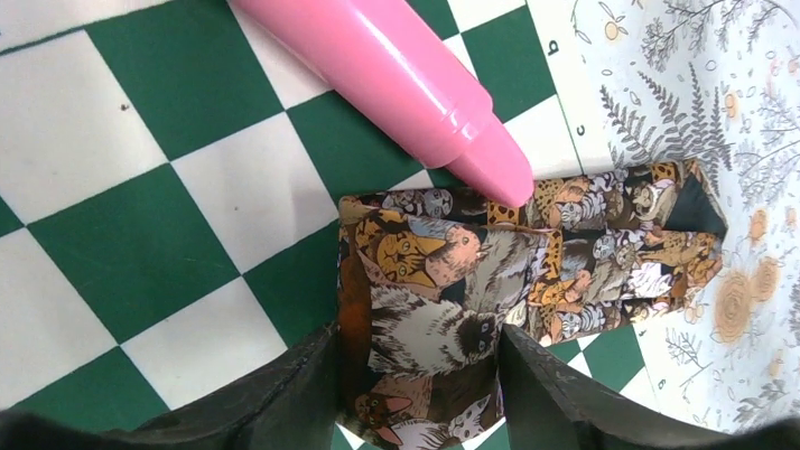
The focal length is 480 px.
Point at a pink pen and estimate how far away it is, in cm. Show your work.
Position in the image: (363, 41)
Endpoints: (366, 115), (436, 35)
Size in the image = sqrt((436 - 366)^2 + (115 - 35)^2) = 106 px
Physical size: about 3.0 cm
Distance = focal length * physical size / size in the image = 480 * 3.0 / 106 = 13.6 cm
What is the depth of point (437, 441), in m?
0.13
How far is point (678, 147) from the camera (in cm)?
25.5
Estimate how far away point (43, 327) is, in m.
0.12
